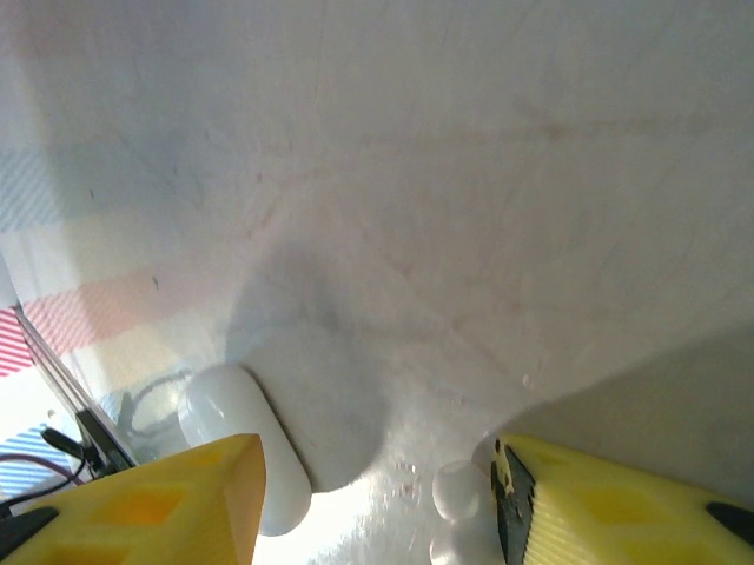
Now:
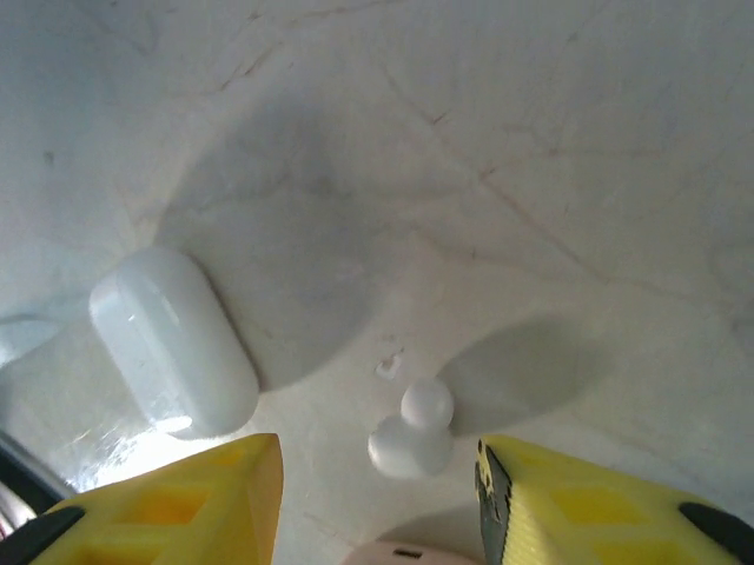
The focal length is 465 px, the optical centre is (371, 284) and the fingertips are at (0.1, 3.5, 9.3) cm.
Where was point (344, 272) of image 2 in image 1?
[359, 398]
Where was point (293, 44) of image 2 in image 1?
[289, 201]
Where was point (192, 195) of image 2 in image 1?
[244, 320]
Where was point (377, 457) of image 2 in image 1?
out of view
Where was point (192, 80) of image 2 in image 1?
[229, 229]
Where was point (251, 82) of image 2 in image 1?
[266, 231]
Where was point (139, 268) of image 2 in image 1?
[216, 376]
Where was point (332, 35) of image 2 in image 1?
[314, 194]
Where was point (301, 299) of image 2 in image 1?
[332, 417]
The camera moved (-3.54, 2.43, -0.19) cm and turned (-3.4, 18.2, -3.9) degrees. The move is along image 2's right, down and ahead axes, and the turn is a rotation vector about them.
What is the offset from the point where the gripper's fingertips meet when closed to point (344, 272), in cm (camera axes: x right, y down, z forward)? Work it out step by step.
Match in image 1: (359, 398)
Lens distortion: small
Without the rotation = (359, 398) rotated by (3.4, -18.2, 3.9) degrees = (199, 369)
Disparity in x = 199 - 344 = -145 px
Pixels from centre = 199 - 371 = -172 px
Depth = (focal length * move right - pixels from centre * move ahead) / disparity = (465 * (-3.54) - (-172) * (-0.19)) / (-145) = (-1646.1 - 32.68) / (-145) = -1678.78 / (-145) = 11.6 cm
Right of the camera = (x - centre x) * depth / focal length = (344 - 371) * 11.6 / 465 = -0.7 cm
Down from the camera = (y - centre y) * depth / focal length = (272 - 284) * 11.6 / 465 = -0.3 cm
From the fingertips = (right, down, depth) - fingertips = (-0.7, -0.3, 11.6) - (0.1, 3.5, 9.3) = (-0.8, -3.8, 2.3) cm
If I closed now, would that point be between the fingertips? no
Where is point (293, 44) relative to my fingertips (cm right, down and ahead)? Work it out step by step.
Match in image 1: (289, 201)
Lens distortion: small
Without the rotation = (289, 201) rotated by (3.4, -18.2, 3.9) degrees = (127, 149)
Disparity in x = 127 - 293 = -166 px
Pixels from centre = 127 - 371 = -244 px
Depth = (focal length * move right - pixels from centre * move ahead) / disparity = (465 * (-3.54) - (-244) * (-0.19)) / (-166) = (-1646.1 - 46.36) / (-166) = -1692.46 / (-166) = 10.2 cm
Right of the camera = (x - centre x) * depth / focal length = (293 - 371) * 10.2 / 465 = -1.7 cm
Down from the camera = (y - centre y) * depth / focal length = (44 - 284) * 10.2 / 465 = -5.3 cm
From the fingertips = (right, down, depth) - fingertips = (-1.7, -5.3, 10.2) - (0.1, 3.5, 9.3) = (-1.8, -8.8, 0.9) cm
If I closed now, would that point be between the fingertips? no
